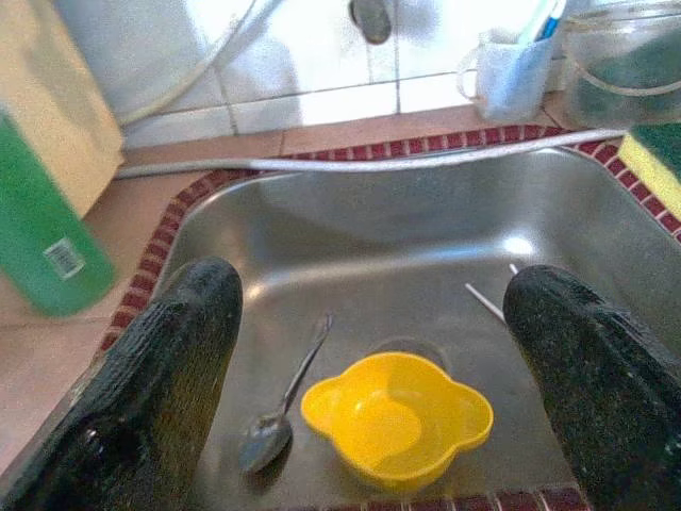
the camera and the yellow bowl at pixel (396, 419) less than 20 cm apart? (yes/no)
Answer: no
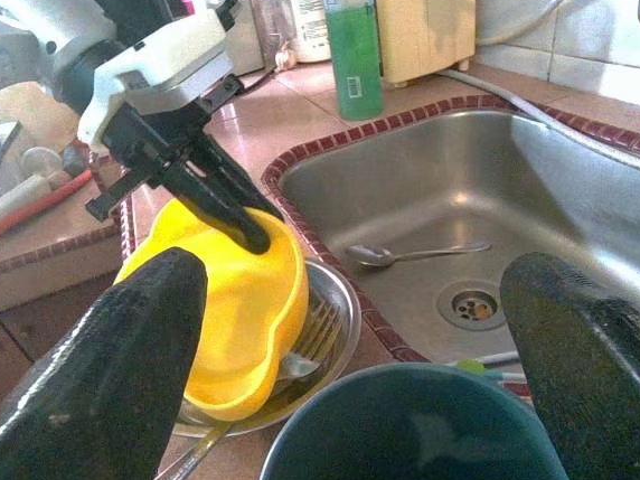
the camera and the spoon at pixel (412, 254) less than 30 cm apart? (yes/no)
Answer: no
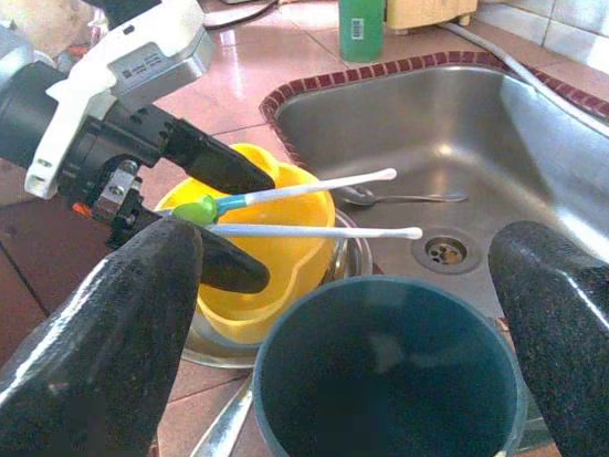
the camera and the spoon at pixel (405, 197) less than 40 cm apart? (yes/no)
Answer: no
